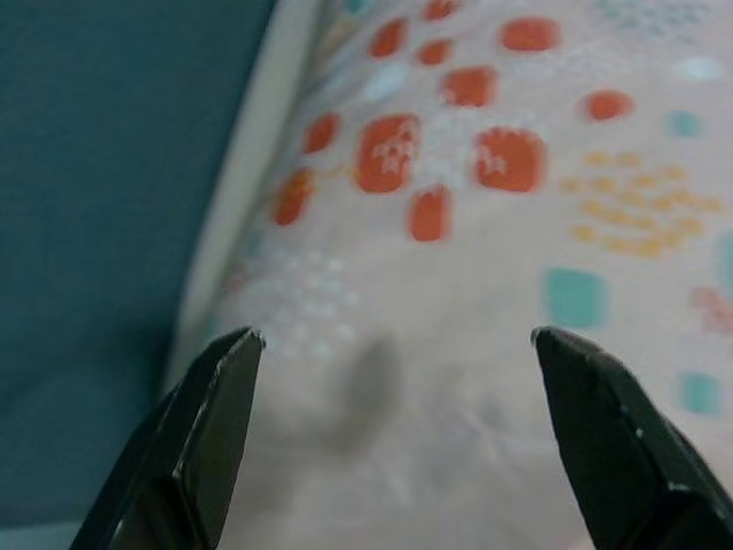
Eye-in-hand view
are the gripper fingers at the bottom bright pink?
no, the gripper fingers are black.
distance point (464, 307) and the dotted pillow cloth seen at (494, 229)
The straight-line distance between point (464, 307) and the dotted pillow cloth seen at (494, 229) is 0.036 m.
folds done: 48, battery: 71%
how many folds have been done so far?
48 folds have been done so far.
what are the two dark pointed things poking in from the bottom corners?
the gripper's fingers
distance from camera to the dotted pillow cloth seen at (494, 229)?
Looking through the camera, the dotted pillow cloth seen at (494, 229) is about 0.197 m away.
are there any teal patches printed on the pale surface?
yes, a few
